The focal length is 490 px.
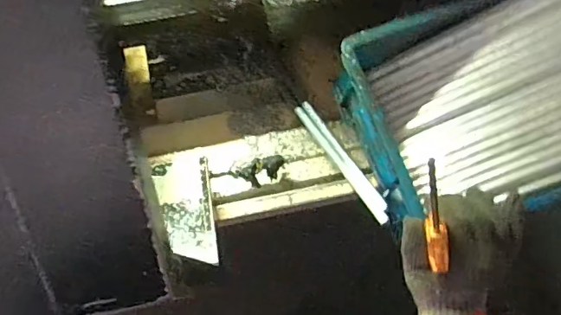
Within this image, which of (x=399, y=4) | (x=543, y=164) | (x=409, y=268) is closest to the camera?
(x=409, y=268)

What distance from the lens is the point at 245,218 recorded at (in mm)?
639

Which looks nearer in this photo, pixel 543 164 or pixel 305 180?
pixel 543 164

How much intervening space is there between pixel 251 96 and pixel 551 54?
0.42m

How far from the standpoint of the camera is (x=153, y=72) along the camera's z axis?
2.627 ft

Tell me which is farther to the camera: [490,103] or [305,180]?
[305,180]

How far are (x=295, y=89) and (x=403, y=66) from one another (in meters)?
0.19

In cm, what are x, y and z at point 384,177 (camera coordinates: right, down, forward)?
(11.8, 2.3, 55.5)

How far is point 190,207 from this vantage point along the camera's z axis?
2.090 feet

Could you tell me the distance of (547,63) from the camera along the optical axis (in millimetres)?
589

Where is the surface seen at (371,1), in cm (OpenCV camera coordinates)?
(13.6, -23.3, 73.5)

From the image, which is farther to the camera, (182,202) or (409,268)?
(182,202)

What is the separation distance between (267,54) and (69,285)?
1.831 feet

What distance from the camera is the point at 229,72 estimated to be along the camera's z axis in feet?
2.59

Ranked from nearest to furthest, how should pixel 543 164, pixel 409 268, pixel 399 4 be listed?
pixel 409 268
pixel 543 164
pixel 399 4

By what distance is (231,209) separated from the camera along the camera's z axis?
63.5 cm

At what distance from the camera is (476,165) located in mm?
611

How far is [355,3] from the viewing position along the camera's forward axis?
0.73 m

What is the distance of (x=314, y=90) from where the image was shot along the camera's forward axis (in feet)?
2.56

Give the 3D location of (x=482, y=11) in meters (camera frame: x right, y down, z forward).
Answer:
(0.257, -0.185, 0.625)

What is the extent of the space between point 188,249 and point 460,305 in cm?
31.1

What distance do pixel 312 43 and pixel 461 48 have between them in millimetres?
229

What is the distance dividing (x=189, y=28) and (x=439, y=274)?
51.9 centimetres
